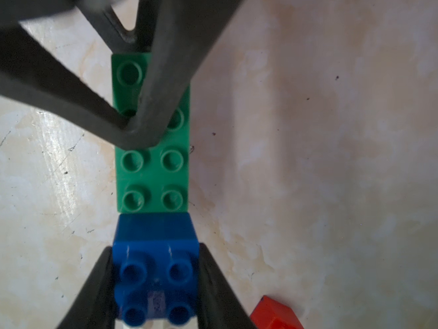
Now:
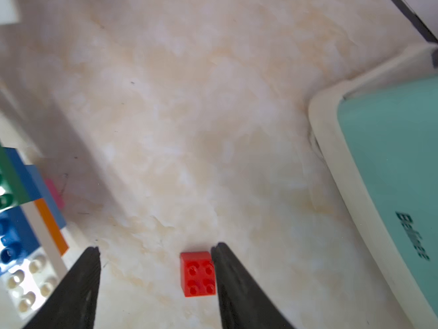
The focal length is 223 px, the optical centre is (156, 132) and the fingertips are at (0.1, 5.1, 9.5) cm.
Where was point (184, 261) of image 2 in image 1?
[274, 317]
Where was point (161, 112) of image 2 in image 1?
[345, 138]
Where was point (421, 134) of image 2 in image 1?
out of view
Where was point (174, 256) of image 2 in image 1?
[256, 294]
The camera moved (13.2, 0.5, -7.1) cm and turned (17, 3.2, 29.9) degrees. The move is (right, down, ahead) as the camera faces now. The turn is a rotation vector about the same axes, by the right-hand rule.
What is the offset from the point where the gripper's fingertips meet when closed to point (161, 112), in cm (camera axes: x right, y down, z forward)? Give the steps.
In image 1: (345, 138)
Lens distortion: small
With the camera's turn undone = (345, 138) rotated by (-17, -3.2, -29.9) degrees = (319, 112)
Shift in x = 319 - 161 = 158 px
Pixels from centre = 319 - 156 = 163 px
Depth = (focal length * move right - pixels from centre * move ahead) / shift = (223 * 13.2 - 163 * (-7.1)) / 158 = (2943.6 - (-1157.3)) / 158 = 4100.9 / 158 = 26.0 cm
Right of the camera = (x - centre x) * depth / focal length = (161 - 156) * 26.0 / 223 = 0.6 cm
Down from the camera = (y - centre y) * depth / focal length = (112 - 132) * 26.0 / 223 = -2.3 cm
Offset = (right, down, depth) - fingertips = (0.6, -2.3, 26.0) - (0.1, 5.1, 9.5) = (0.5, -7.4, 16.5) cm
Between the fingers? no
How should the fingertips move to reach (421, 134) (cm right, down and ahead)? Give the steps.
In image 1: out of view, so can't triangulate
Depth by eye ~ 17.7 cm
Right of the camera = (x - centre x) * depth / focal length = (421 - 156) * 17.7 / 223 = 21.0 cm
Down from the camera = (y - centre y) * depth / focal length = (134 - 132) * 17.7 / 223 = 0.2 cm
Offset = (right, down, depth) - fingertips = (21.0, 0.2, 17.7) - (0.1, 5.1, 9.5) = (20.9, -4.9, 8.2) cm
Between the fingers? no
